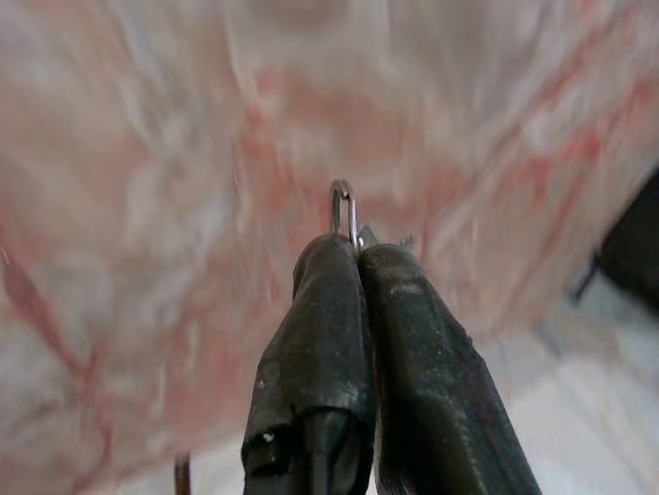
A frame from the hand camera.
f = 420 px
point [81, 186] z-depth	23 cm
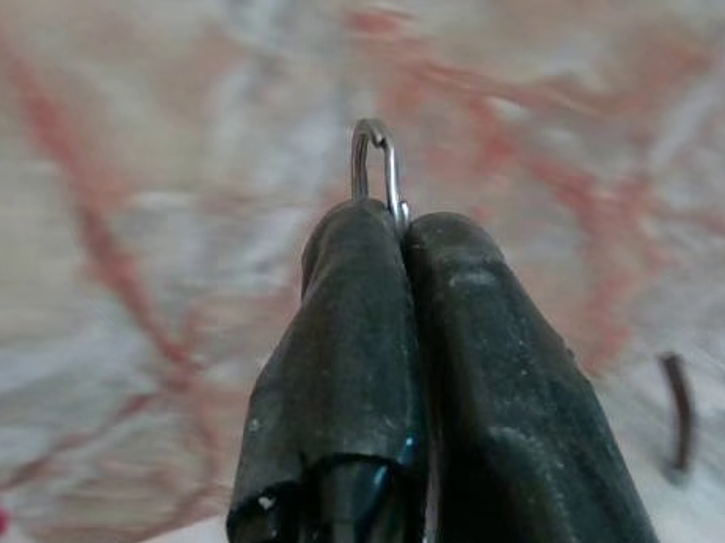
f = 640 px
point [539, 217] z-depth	41 cm
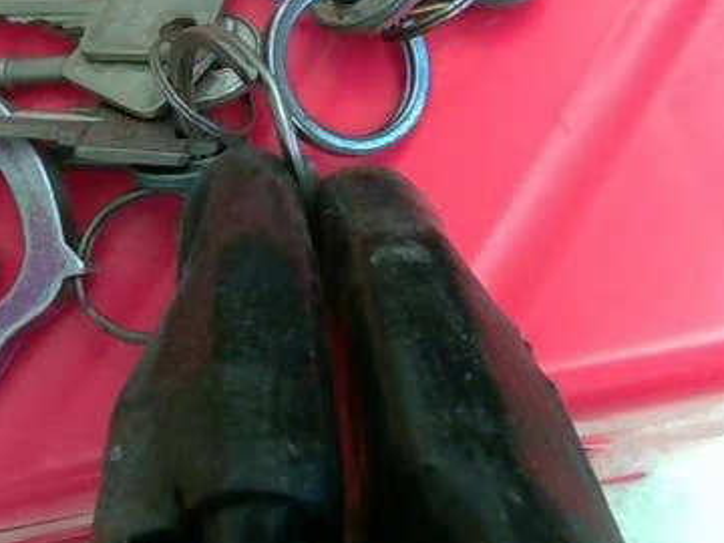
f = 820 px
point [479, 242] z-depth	11 cm
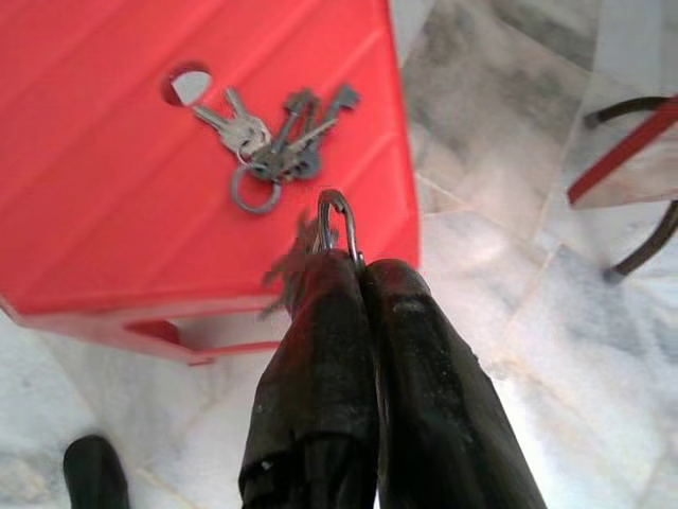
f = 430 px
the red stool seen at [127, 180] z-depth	24 cm
